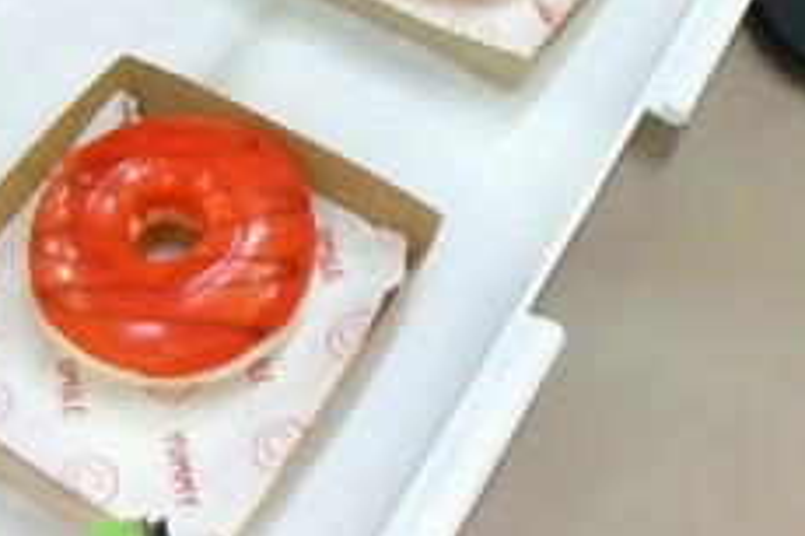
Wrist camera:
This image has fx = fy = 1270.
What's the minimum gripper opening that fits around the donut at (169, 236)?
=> 0.090 metres
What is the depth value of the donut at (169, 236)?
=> 0.399 metres
